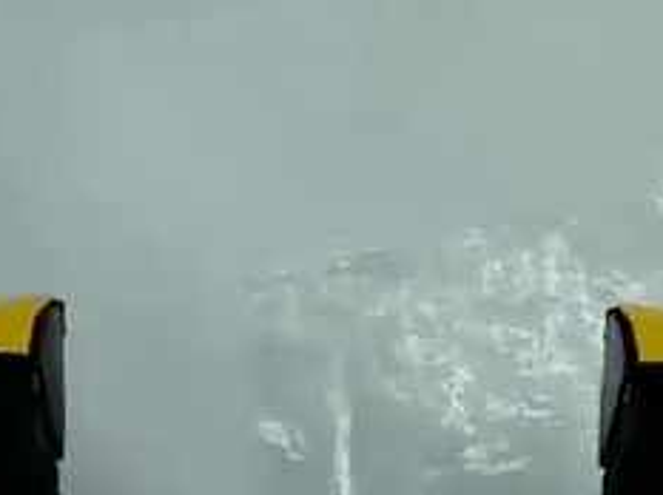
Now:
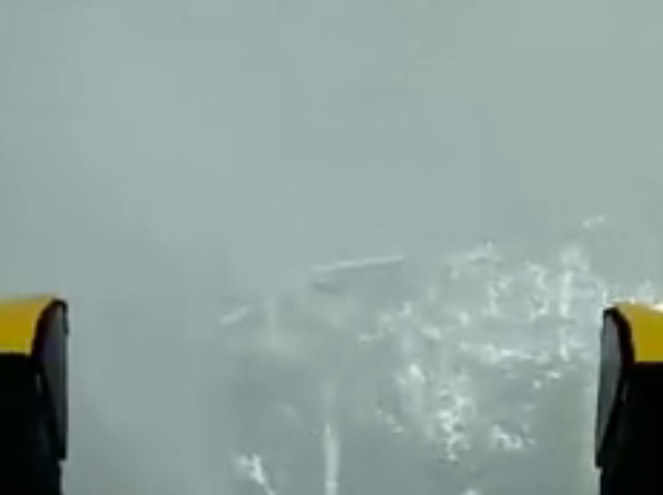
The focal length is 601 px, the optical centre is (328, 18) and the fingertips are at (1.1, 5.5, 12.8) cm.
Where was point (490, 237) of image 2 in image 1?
[480, 225]
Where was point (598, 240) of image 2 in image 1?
[578, 227]
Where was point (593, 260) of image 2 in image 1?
[571, 243]
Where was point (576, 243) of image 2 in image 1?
[558, 230]
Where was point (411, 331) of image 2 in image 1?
[408, 309]
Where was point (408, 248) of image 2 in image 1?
[406, 238]
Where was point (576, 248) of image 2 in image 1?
[557, 235]
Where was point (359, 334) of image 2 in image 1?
[363, 311]
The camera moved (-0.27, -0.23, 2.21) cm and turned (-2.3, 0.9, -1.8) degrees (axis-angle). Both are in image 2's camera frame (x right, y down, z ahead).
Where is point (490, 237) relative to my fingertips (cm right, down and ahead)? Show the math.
In image 1: (480, 225)
Lens distortion: large, but it mostly cancels out here
Without the rotation = (480, 225) rotated by (2.3, -0.9, 1.8) degrees = (462, 202)
Parallax in y = 202 − 237 = -35 px
Pixels from centre = 202 − 18 = 184 px
Depth = (focal length × move down − pixels from centre × move ahead) / parallax = (601 × (-0.23) − 184 × 2.21) / (-35) = (-138.23 − 406.64) / (-35) = -544.87 / (-35) = 15.6 cm
Right of the camera ≈ 4.5 cm
Down from the camera ≈ 6.1 cm
Offset = (right, down, depth) − fingertips = (4.5, 6.1, 15.6) − (1.1, 5.5, 12.8) = (3.4, 0.6, 2.8) cm
Between the fingers? no
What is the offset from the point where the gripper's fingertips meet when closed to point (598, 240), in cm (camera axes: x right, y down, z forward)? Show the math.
In image 1: (578, 227)
Lens distortion: too large to triangulate
Depth ≈ 15.2 cm
Right of the camera ≈ 7.8 cm
Down from the camera ≈ 6.4 cm
Offset = (right, down, depth) − fingertips = (7.8, 6.4, 15.2) − (1.1, 5.5, 12.8) = (6.7, 0.9, 2.4) cm
Between the fingers? no
